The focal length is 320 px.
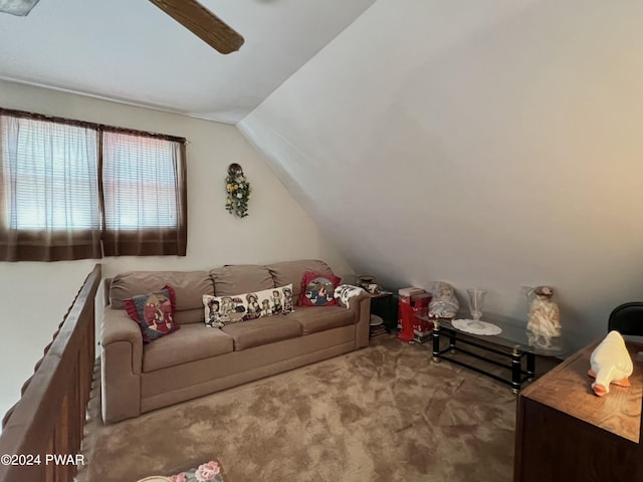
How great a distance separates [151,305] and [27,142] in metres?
1.61

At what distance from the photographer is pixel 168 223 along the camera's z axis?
10.6ft

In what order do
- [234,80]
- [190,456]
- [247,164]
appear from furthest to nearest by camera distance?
[247,164], [234,80], [190,456]

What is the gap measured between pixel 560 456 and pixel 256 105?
314cm

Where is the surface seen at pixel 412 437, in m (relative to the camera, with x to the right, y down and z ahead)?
(0.58, 1.26, 2.05)

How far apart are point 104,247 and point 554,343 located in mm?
4059

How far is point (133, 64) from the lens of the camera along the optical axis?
220 cm

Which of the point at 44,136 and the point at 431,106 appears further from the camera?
the point at 44,136

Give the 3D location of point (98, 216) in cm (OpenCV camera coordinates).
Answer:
(-200, -22, 288)

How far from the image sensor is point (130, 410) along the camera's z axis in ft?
7.20

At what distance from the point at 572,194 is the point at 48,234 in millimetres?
3838

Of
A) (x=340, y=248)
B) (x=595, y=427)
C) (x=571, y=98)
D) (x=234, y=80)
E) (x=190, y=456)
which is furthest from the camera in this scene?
(x=340, y=248)

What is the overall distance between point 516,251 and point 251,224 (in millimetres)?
2736

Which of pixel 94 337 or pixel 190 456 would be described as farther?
pixel 94 337

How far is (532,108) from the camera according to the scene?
164 centimetres

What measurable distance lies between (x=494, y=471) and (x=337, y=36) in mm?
2640

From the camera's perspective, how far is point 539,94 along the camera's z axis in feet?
5.15

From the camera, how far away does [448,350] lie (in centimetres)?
343

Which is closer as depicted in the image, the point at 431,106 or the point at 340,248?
the point at 431,106

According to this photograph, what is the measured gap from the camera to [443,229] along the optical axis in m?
2.89

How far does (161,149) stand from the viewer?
10.4 ft

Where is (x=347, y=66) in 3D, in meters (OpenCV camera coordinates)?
(0.16, -1.10, 2.02)

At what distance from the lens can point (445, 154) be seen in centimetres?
219
